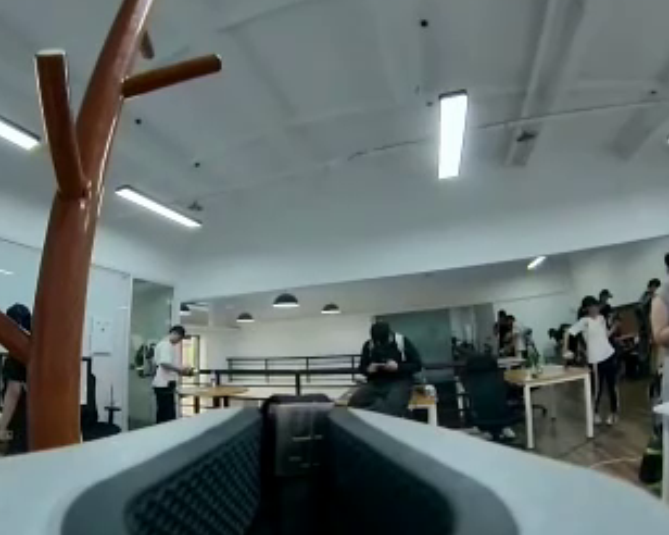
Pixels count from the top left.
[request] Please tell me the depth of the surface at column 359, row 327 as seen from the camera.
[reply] 233.3 in
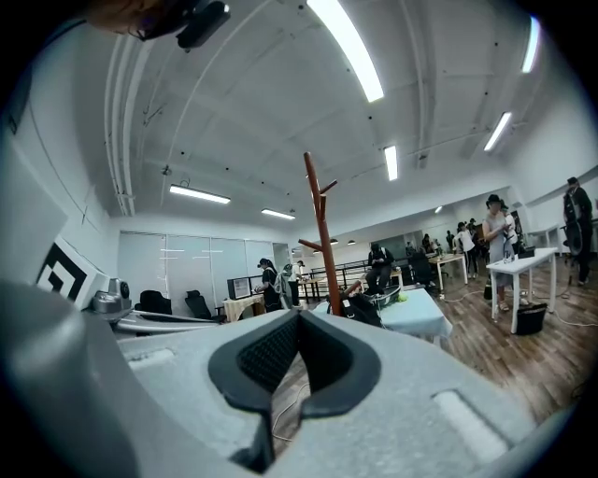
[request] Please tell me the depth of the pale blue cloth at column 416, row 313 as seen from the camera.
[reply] 32.5 in
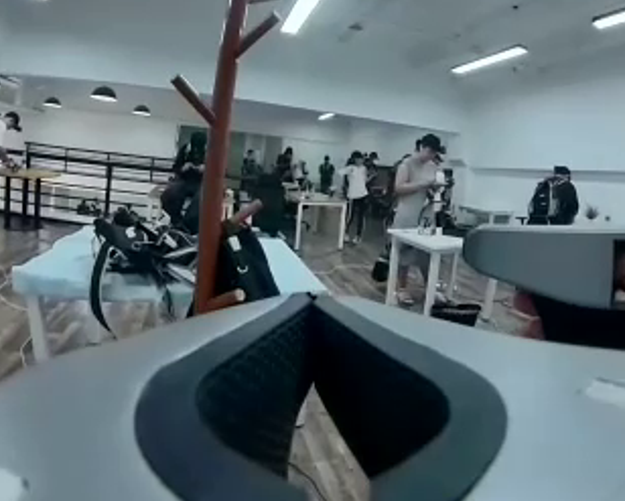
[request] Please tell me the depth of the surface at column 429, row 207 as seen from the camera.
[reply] 106.9 in
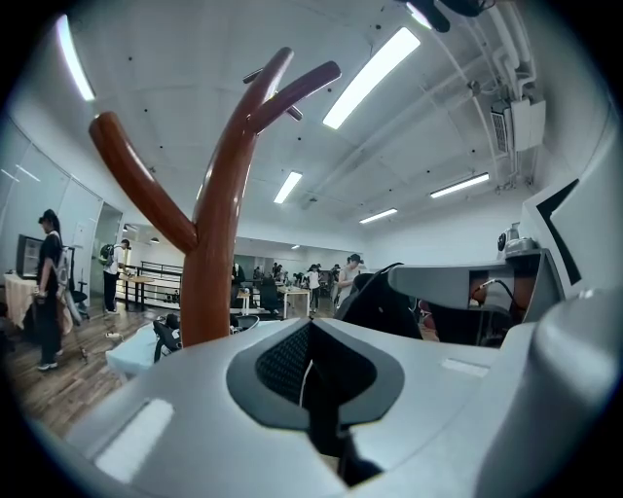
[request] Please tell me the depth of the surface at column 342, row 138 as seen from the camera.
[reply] 88.7 in
